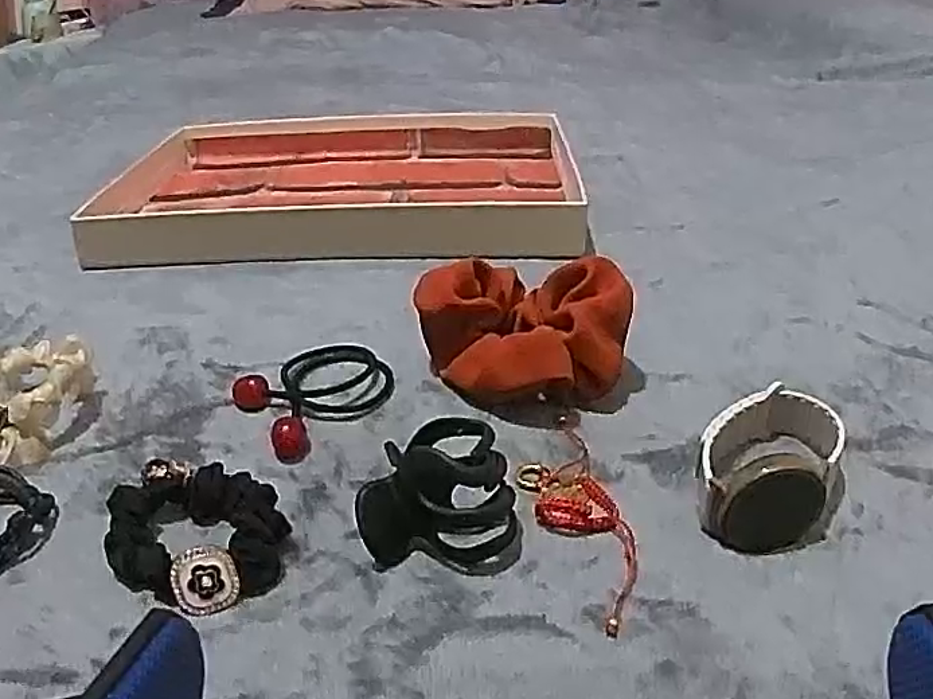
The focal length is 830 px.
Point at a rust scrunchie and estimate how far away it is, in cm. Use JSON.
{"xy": [496, 344], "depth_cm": 35.8}
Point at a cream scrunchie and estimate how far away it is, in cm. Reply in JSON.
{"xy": [63, 362], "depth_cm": 31.9}
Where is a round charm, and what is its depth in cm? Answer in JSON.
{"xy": [205, 574], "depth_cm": 25.1}
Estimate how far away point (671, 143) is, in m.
0.745
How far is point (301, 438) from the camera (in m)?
0.324
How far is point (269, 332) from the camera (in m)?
0.408
